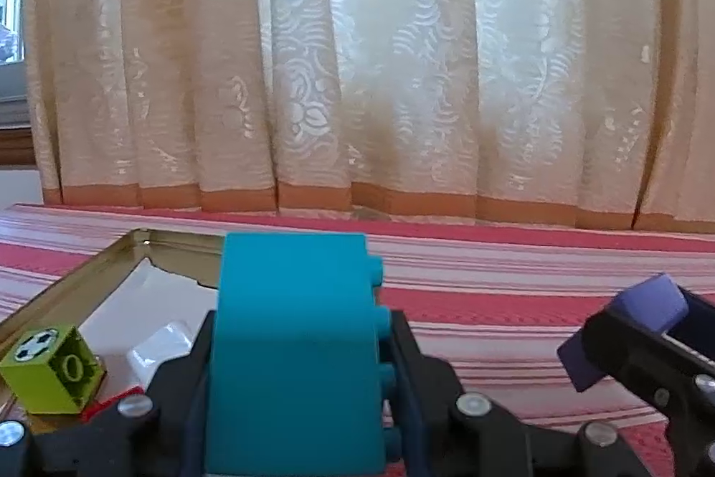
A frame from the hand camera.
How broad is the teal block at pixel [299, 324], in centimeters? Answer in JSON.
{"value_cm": 3.8}

